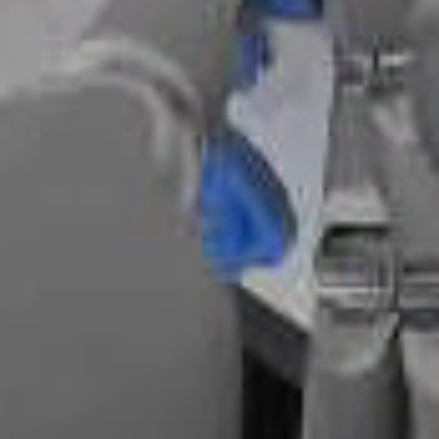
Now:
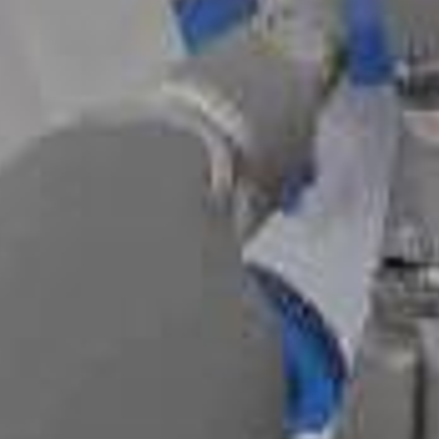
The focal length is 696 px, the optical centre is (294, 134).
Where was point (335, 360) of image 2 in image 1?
[286, 217]
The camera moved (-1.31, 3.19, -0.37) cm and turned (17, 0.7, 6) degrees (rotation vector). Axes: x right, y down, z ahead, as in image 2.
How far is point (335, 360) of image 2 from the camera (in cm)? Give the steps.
Match in image 1: (286, 217)
Lens distortion: too large to triangulate
Estimated depth ≈ 22.7 cm
